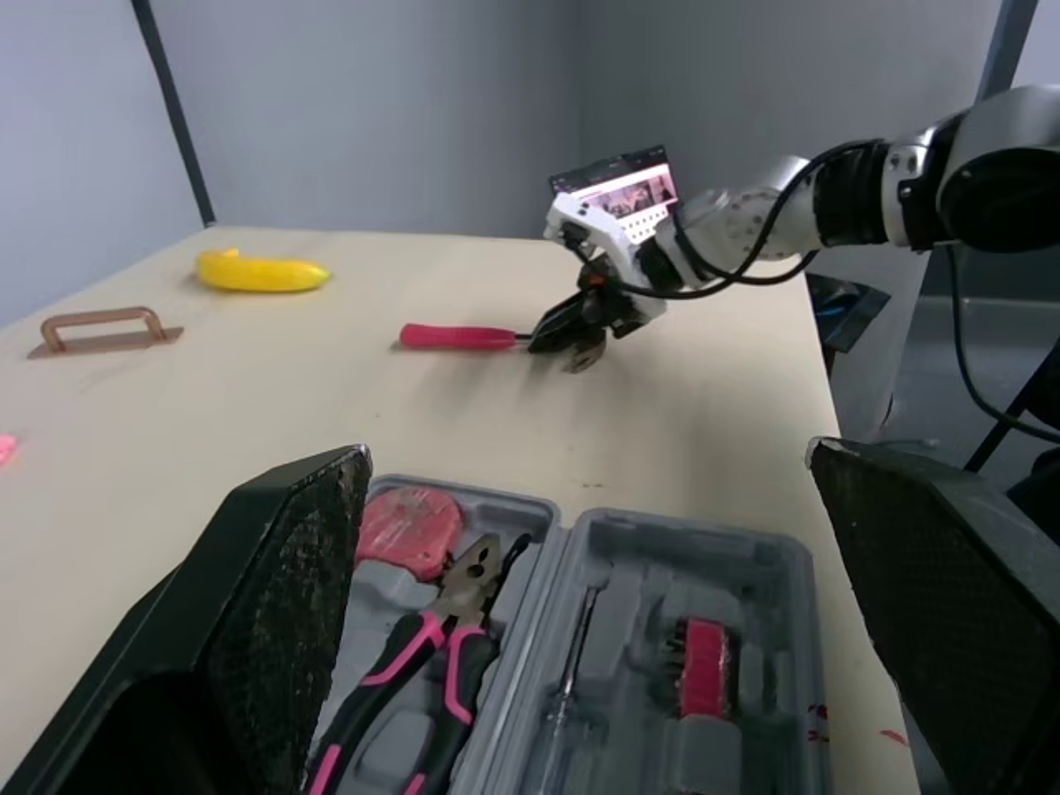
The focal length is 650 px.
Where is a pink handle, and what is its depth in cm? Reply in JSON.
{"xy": [472, 338], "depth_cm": 53.8}
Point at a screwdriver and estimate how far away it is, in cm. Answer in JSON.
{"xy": [542, 769], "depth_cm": 23.5}
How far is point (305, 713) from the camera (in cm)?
7.4
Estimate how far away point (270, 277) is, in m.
0.642
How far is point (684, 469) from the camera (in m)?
0.393
